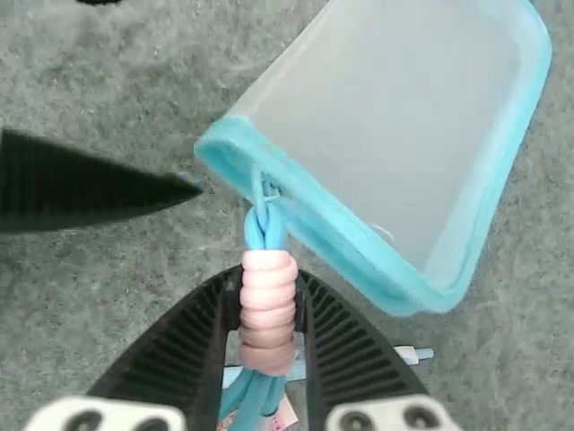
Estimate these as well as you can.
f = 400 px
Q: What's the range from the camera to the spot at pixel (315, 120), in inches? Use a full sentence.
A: The range from the camera to the spot at pixel (315, 120) is 8.8 in.
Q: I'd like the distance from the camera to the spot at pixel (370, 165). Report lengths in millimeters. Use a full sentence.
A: The camera sees the spot at pixel (370, 165) at a depth of 232 mm.
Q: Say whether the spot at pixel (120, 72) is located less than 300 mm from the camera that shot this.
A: Yes.
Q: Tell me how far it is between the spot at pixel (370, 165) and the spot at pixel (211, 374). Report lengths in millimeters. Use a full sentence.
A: The distance separating the spot at pixel (370, 165) and the spot at pixel (211, 374) is roughly 167 mm.
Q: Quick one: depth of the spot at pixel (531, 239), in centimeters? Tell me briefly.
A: The depth of the spot at pixel (531, 239) is 26.4 cm.
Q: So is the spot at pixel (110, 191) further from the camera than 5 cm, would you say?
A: Yes.
